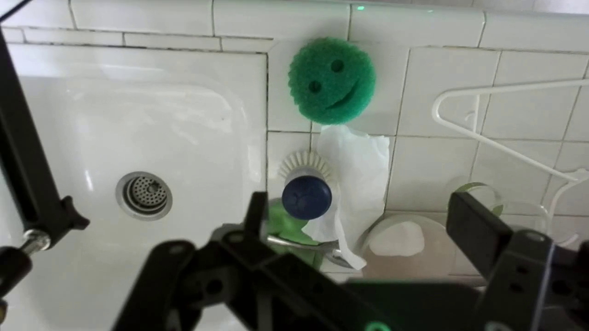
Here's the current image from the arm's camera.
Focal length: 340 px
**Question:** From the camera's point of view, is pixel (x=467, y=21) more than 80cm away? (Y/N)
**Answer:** N

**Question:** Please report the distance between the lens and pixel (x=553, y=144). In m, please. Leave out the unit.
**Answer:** 0.454

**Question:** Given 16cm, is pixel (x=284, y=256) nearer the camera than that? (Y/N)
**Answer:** Y

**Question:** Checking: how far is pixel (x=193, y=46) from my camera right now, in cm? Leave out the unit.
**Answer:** 38.9

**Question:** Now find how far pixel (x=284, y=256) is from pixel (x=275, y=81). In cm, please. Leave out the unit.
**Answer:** 33.4

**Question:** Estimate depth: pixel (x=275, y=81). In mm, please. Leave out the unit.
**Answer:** 405

